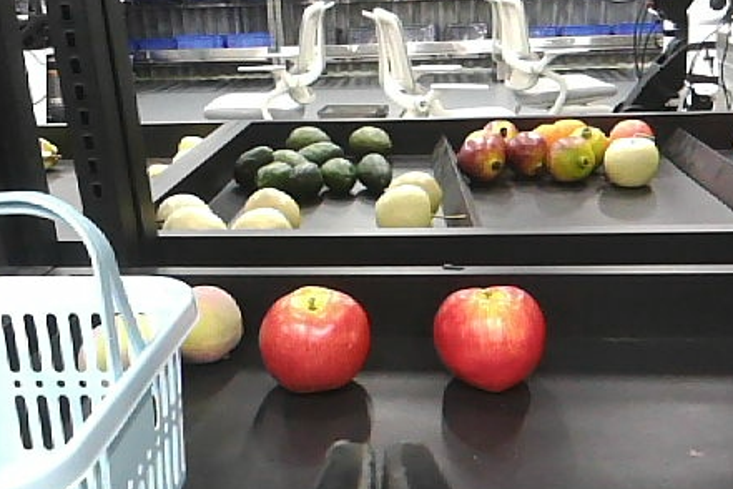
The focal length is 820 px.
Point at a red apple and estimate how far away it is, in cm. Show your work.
Location: (316, 328)
Edges: (260, 339), (369, 339)
Size in pixels = 369 - 260 = 109 px
True size ≈ 9.5 cm
Distance = focal length · true size / size in pixels = 820 · 9.5 / 109 = 71.5 cm
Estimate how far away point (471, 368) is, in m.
0.701
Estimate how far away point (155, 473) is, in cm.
52.7
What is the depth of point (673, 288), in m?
0.795
